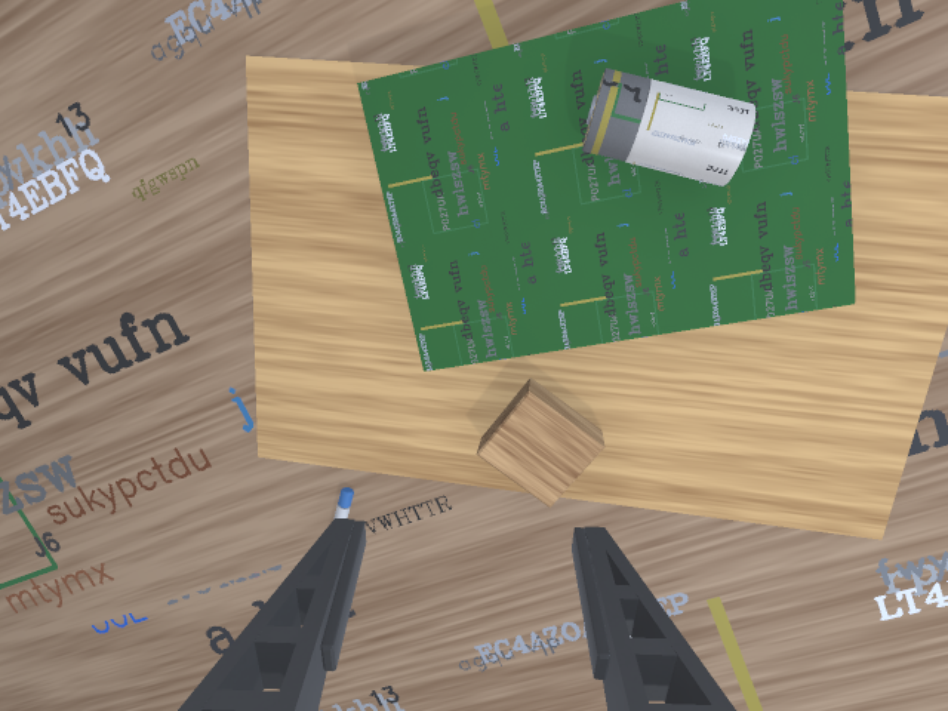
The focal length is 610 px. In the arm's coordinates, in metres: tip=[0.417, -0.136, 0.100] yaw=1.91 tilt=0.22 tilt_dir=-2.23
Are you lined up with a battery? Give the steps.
Battery: pixel (668, 128)
Where the gripper would land: (521, 327)
Gap right in the picture ~ 0.055 m
Gap up in the picture ~ 0.091 m
Picture right, in the arm's axes = (cos(yaw), sin(yaw)) = (cos(1.91), sin(1.91)) = (-0.333, 0.943)
Picture up, in the arm's axes = (-sin(yaw), cos(yaw)) = (-0.943, -0.333)
Move = gap right * picture right + gap up * picture up = 0.055 * (-0.333, 0.943) + 0.091 * (-0.943, -0.333) = (-0.104, 0.022) m
New position = tip + move = (0.417, -0.136) + (-0.104, 0.022) = (0.313, -0.114) m
Length of the move = sqrt((-0.104)**2 + 0.022**2) = 0.106 m
Lined up (within 0.02 m)? 0.106 >= 0.02, so no
